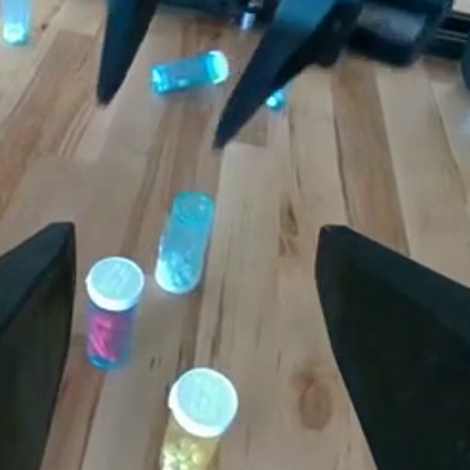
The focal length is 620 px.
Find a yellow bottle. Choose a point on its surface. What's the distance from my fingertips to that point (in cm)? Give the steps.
Where the fingertips would meet: pixel (209, 255), depth: about 11.0 cm
Yellow bottle: pixel (200, 392), depth: about 25.1 cm
Forward = object depth - fingertip depth = 25.1 - 11.0 = 14.1 cm
Right of the fingertips: about 1.0 cm
Down from the fingertips: about 8.1 cm
Distance = sqrt(forward^2 + right^2 + down^2) = sqrt(14.1^2 + 1.0^2 + 8.1^2) = 16.3 cm
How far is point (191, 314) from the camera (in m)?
0.35
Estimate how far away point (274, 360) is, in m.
0.33
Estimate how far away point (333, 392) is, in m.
0.32
